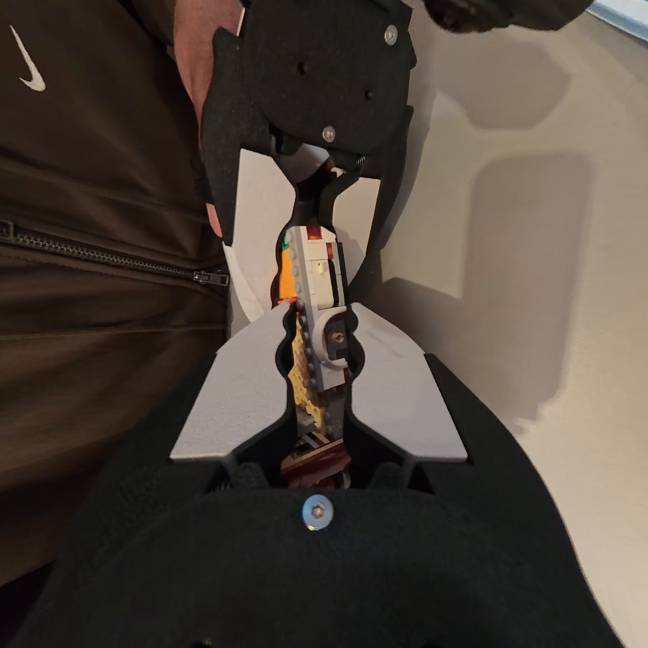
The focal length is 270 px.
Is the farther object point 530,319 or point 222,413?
point 530,319

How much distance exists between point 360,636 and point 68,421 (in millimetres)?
227

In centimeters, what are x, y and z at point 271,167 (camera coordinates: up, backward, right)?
(6.8, -11.7, -2.3)

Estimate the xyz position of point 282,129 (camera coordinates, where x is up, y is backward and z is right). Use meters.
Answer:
(0.078, -0.109, -0.017)

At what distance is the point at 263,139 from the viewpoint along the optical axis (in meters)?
0.111

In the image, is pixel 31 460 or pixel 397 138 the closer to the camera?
pixel 397 138

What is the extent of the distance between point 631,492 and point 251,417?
176 millimetres

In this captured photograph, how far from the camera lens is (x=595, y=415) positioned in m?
0.130

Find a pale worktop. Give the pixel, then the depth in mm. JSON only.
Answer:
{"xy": [561, 315], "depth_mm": 134}

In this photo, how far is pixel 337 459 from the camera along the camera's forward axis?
0.452 feet

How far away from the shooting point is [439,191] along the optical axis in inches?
6.34

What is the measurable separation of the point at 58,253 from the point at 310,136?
0.171 m

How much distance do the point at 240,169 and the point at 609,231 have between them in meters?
0.166

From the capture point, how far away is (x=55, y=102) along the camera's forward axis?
160mm

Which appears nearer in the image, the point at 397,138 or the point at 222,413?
the point at 222,413

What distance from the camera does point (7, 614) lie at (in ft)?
0.565

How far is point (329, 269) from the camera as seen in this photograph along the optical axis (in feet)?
0.448

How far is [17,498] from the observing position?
0.170 meters
